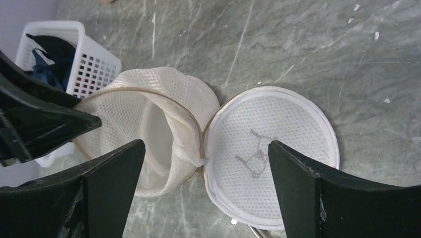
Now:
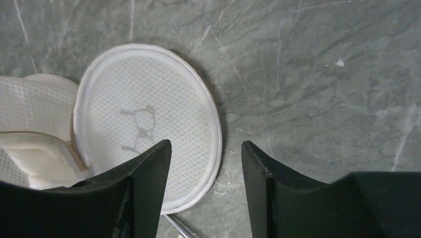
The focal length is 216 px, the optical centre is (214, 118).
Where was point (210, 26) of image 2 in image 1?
[294, 65]
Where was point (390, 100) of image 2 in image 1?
out of view
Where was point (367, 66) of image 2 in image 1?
[407, 105]
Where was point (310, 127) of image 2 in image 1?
[359, 142]
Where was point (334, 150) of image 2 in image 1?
[376, 162]
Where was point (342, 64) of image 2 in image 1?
[388, 101]
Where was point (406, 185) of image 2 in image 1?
on the gripper
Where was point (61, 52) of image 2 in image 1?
[176, 67]
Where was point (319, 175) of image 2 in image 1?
hidden
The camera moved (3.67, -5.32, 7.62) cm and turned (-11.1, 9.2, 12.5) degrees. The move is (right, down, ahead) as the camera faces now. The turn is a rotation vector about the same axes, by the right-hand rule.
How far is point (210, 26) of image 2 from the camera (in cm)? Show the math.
Match in image 1: (294, 65)
Lens distortion: small
With the camera's turn undone = (294, 65) rotated by (11.1, -9.2, -12.5) degrees = (243, 8)
Disparity in x = 243 - 210 = 33 px
Pixels from centre = 243 - 214 = 29 px
Depth = (focal length * move right - pixels from centre * move ahead) / disparity = (216 * 3.67 - 29 * 7.62) / 33 = (792.72 - 220.98) / 33 = 571.74 / 33 = 17.3 cm
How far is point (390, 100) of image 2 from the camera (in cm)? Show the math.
Match in image 1: out of view, so can't triangulate
Depth by eye ~ 13.3 cm
